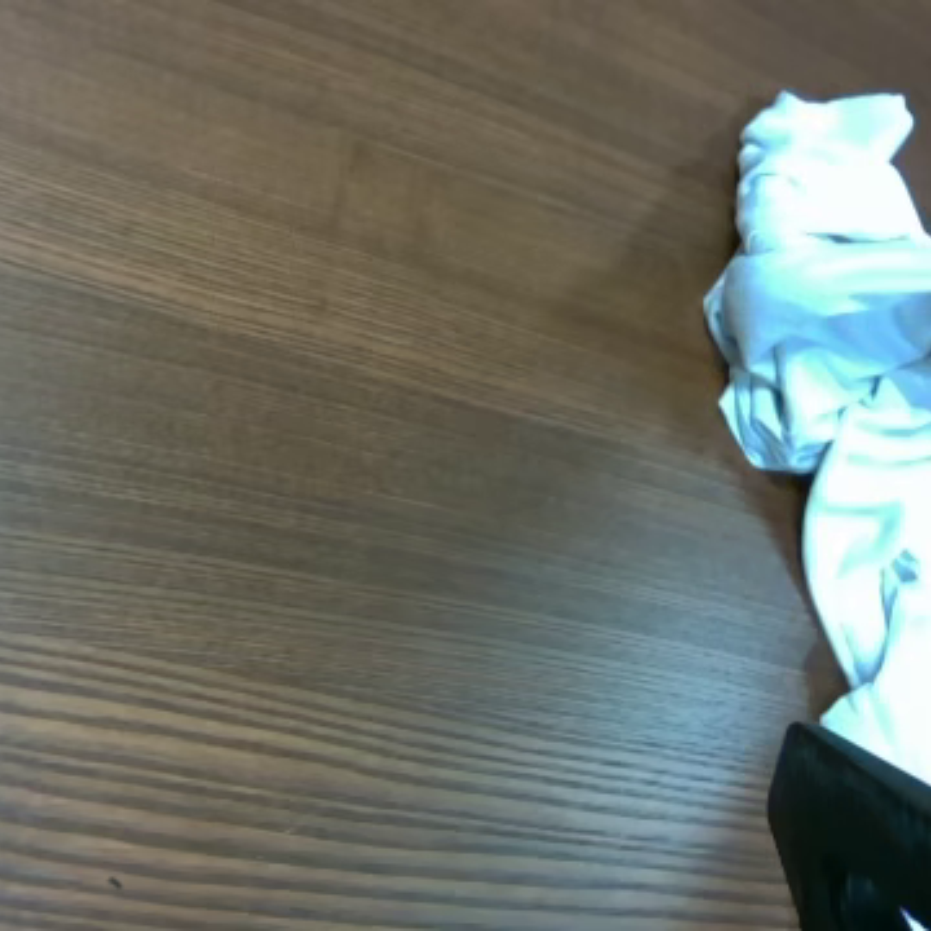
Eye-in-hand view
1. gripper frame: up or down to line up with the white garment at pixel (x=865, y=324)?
down
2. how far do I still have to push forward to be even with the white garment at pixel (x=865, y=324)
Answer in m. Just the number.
0.286
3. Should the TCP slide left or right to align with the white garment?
right
